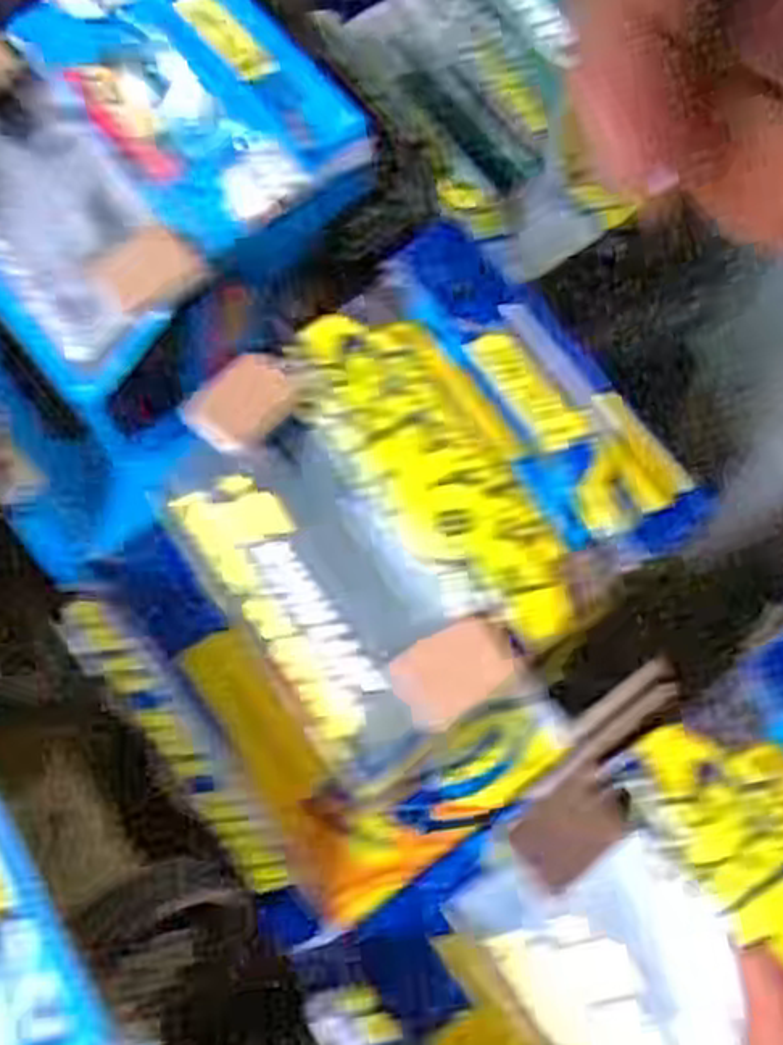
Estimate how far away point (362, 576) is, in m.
0.276
